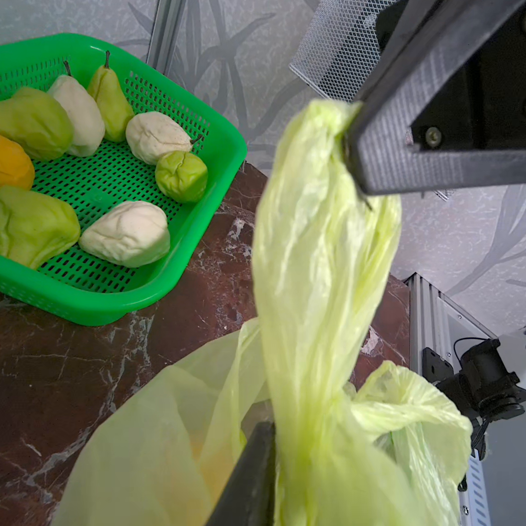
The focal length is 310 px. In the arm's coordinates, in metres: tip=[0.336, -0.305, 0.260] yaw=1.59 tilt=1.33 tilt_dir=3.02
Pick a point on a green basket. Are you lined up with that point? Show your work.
Green basket: at (103, 311)
Spot straight below the gripper: (304, 435)
Gap right in the image ≈ -0.091 m
Gap up in the image ≈ 0.113 m
Image right, in the arm's axes = (cos(yaw), sin(yaw)) = (cos(1.59), sin(1.59)) = (-0.019, 1.000)
Image up, in the arm's axes = (-sin(yaw), cos(yaw)) = (-1.000, -0.019)
Move = gap right × image right + gap up × image up = -0.091 × (-0.019, 1.000) + 0.113 × (-1.000, -0.019) = (-0.111, -0.093) m
Target = tip + move = (0.336, -0.305) + (-0.111, -0.093) = (0.225, -0.398) m
Length of the move = √((-0.111)² + (-0.093)²) = 0.145 m
Lined up (within 0.02 m)? 0.145 ≥ 0.02, so no
